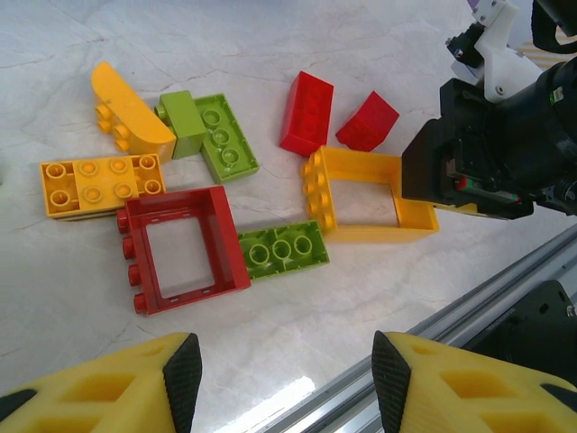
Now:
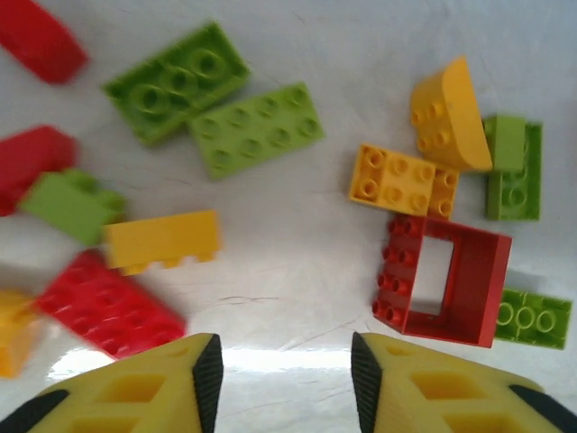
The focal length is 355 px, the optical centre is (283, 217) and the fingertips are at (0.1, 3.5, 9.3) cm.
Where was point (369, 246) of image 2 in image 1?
[108, 255]
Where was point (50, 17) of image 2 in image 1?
out of view
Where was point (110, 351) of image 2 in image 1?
out of view
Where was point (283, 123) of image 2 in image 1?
out of view
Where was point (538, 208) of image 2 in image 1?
[254, 158]
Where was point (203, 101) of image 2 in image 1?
out of view
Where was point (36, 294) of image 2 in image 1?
out of view
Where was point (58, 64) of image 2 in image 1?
out of view
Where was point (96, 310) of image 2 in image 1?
out of view
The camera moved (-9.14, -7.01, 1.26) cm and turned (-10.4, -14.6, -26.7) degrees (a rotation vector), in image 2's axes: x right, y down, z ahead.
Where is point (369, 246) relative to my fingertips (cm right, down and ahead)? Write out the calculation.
Match in image 1: (108, 255)
Lens distortion: small
Without the rotation = (108, 255) rotated by (10.4, 14.6, 26.7) degrees = (221, 135)
Disparity in x = 221 - 369 = -148 px
Pixels from centre = 221 - 283 = -62 px
Depth = (focal length * move right - pixels from centre * move ahead) / disparity = (355 * (-9.14) - (-62) * 1.26) / (-148) = (-3244.7 - (-78.12)) / (-148) = -3166.58 / (-148) = 21.4 cm
Right of the camera = (x - centre x) * depth / focal length = (369 - 283) * 21.4 / 355 = 5.2 cm
Down from the camera = (y - centre y) * depth / focal length = (246 - 217) * 21.4 / 355 = 1.7 cm
Offset = (right, down, depth) - fingertips = (5.2, 1.7, 21.4) - (0.1, 3.5, 9.3) = (5.1, -1.8, 12.1) cm
Between the fingers? no
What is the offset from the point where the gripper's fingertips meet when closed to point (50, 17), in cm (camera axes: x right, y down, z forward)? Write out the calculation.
Match in image 1: out of view, so can't triangulate
Depth: about 14.7 cm
Right of the camera: about -9.8 cm
Down from the camera: about -8.4 cm
Offset = (right, down, depth) - fingertips = (-9.8, -8.4, 14.7) - (0.1, 3.5, 9.3) = (-9.9, -11.9, 5.4) cm
Between the fingers? no
